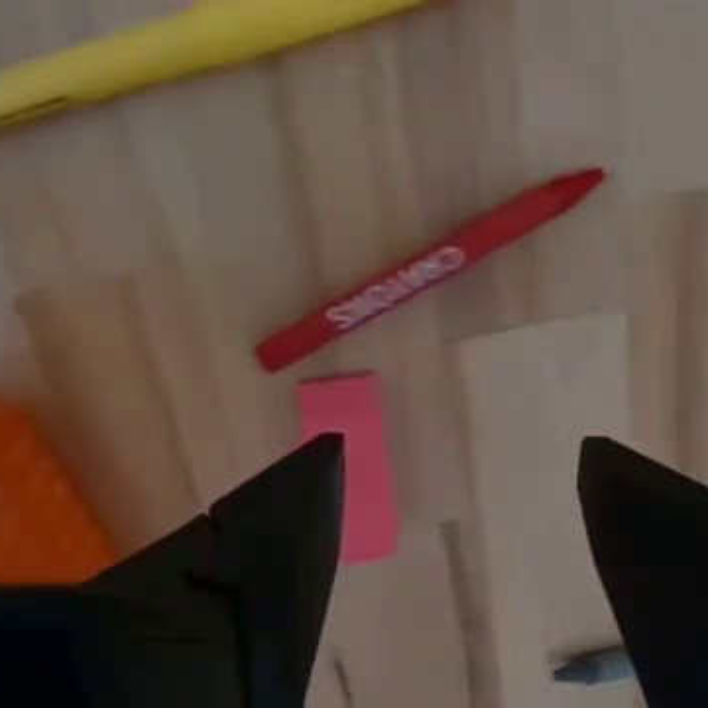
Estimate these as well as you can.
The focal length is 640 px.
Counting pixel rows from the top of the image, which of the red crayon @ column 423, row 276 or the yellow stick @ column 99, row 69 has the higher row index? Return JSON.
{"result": "the red crayon"}

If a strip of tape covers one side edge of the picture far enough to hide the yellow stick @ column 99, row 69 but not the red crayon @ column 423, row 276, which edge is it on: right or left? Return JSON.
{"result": "left"}

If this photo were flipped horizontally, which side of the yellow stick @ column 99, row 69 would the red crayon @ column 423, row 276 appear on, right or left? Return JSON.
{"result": "left"}

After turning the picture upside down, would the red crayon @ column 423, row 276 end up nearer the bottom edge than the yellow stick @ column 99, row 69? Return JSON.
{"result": "no"}

